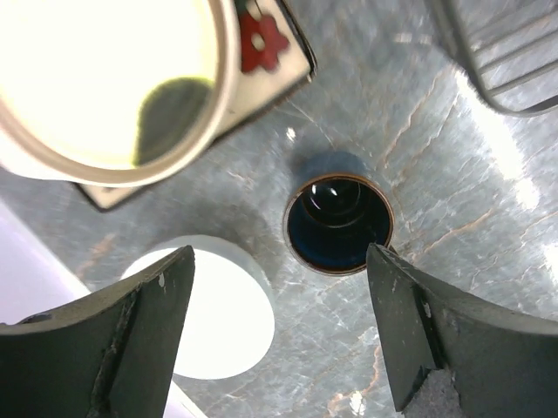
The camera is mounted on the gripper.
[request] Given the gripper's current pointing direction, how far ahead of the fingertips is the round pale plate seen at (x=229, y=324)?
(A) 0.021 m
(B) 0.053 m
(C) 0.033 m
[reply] A
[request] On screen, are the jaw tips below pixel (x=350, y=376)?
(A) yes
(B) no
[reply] B
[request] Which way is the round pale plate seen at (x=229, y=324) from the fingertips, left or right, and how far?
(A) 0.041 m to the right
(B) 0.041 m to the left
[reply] B
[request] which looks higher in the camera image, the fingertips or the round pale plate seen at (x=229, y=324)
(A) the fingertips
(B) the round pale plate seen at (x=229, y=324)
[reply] A
